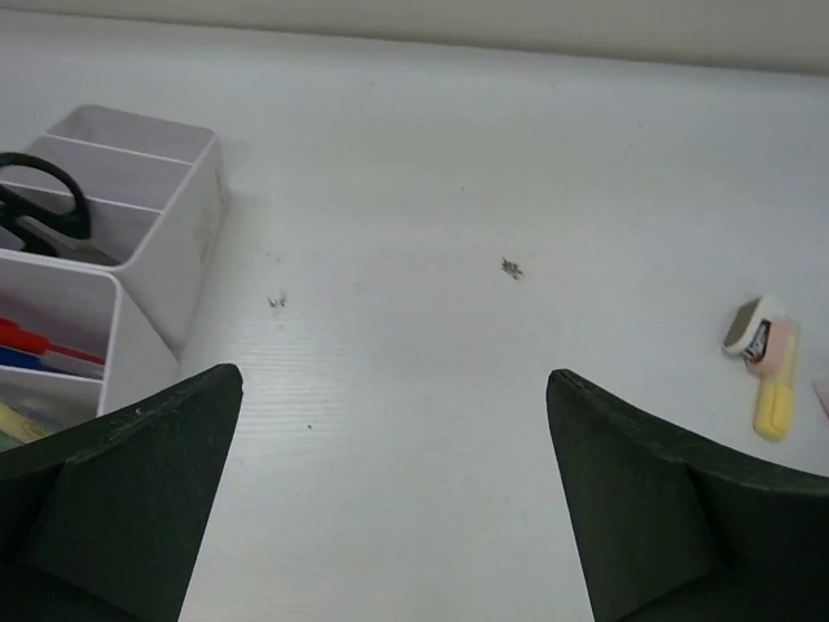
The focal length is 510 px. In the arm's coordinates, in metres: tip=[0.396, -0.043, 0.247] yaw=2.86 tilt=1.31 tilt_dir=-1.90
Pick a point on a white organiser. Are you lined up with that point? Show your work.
White organiser: at (156, 214)
Going straight down, the gripper lands at: (339, 475)
Offset right in the picture ~ -0.116 m
Offset up in the picture ~ 0.120 m
Picture right, in the arm's axes = (cos(yaw), sin(yaw)) = (cos(2.86), sin(2.86)) = (-0.961, 0.278)
Picture up, in the arm's axes = (-sin(yaw), cos(yaw)) = (-0.278, -0.961)
Move = offset right * picture right + offset up * picture up = -0.116 * (-0.961, 0.278) + 0.120 * (-0.278, -0.961) = (0.078, -0.148) m
New position = tip + move = (0.396, -0.043) + (0.078, -0.148) = (0.474, -0.191) m
Length of the move = sqrt(0.078**2 + (-0.148)**2) = 0.167 m
Lined up (within 0.02 m)? 0.167 >= 0.02, so no
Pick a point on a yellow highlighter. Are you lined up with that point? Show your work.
Yellow highlighter: at (773, 389)
Going straight down, the gripper lands at: (339, 475)
Offset right in the picture ~ 0.362 m
Offset up in the picture ~ 0.077 m
Picture right, in the arm's axes = (cos(yaw), sin(yaw)) = (cos(2.86), sin(2.86)) = (-0.961, 0.278)
Picture up, in the arm's axes = (-sin(yaw), cos(yaw)) = (-0.278, -0.961)
Move = offset right * picture right + offset up * picture up = 0.362 * (-0.961, 0.278) + 0.077 * (-0.278, -0.961) = (-0.369, 0.027) m
New position = tip + move = (0.396, -0.043) + (-0.369, 0.027) = (0.027, -0.016) m
Length of the move = sqrt((-0.369)**2 + 0.027**2) = 0.370 m
Lined up (within 0.02 m)? 0.370 >= 0.02, so no
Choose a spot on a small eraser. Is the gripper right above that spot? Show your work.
Small eraser: at (749, 327)
Going straight down, the gripper lands at: (339, 475)
Offset right in the picture ~ 0.340 m
Offset up in the picture ~ 0.127 m
Picture right, in the arm's axes = (cos(yaw), sin(yaw)) = (cos(2.86), sin(2.86)) = (-0.961, 0.278)
Picture up, in the arm's axes = (-sin(yaw), cos(yaw)) = (-0.278, -0.961)
Move = offset right * picture right + offset up * picture up = 0.340 * (-0.961, 0.278) + 0.127 * (-0.278, -0.961) = (-0.362, -0.028) m
New position = tip + move = (0.396, -0.043) + (-0.362, -0.028) = (0.034, -0.071) m
Length of the move = sqrt((-0.362)**2 + (-0.028)**2) = 0.363 m
Lined up (within 0.02 m)? 0.363 >= 0.02, so no
